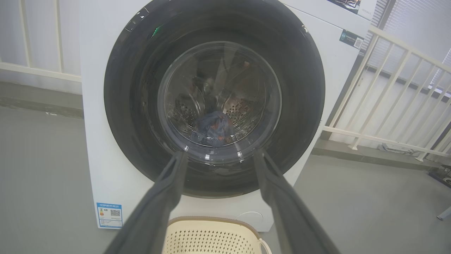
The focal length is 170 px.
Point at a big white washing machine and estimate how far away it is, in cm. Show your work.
Pixel: (198, 65)
Edge pixels: (84, 115), (328, 115)
Size in pixels = 328 − 84 = 244 px
True size ≈ 57.6 cm
Distance from the camera = focal length × true size ÷ size in pixels = 170 × 57.6 ÷ 244 = 40.1 cm
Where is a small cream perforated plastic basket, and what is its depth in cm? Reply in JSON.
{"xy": [198, 235], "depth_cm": 49.6}
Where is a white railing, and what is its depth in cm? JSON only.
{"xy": [414, 124], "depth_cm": 126.9}
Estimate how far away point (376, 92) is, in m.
1.197
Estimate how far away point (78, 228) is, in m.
0.492
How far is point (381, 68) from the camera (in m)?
1.118
